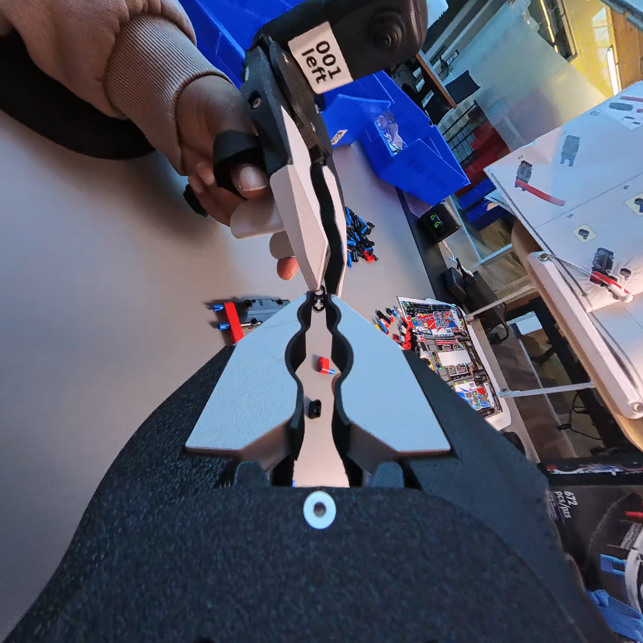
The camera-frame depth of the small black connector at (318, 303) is 14.7cm.
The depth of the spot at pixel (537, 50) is 384.5cm.
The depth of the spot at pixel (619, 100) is 33.8cm.
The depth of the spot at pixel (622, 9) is 313.6cm.
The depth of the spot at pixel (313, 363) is 25.0cm.
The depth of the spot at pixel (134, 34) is 17.0cm.
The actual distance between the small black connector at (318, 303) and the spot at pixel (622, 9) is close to 585.4cm.
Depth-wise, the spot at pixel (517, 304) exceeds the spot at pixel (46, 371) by 212.0cm.
